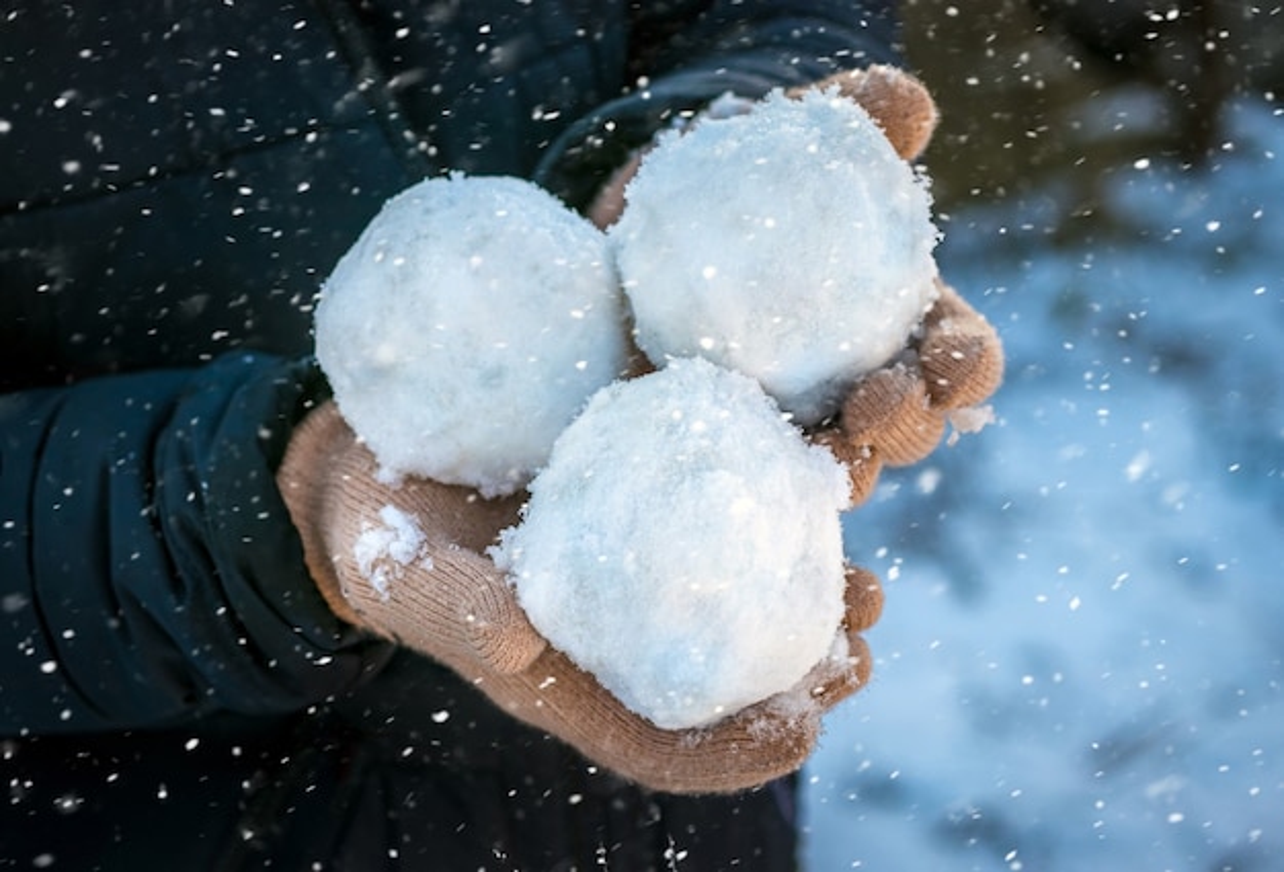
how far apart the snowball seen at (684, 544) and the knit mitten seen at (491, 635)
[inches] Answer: Approximately 1.9 in.
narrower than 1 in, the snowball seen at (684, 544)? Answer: No.
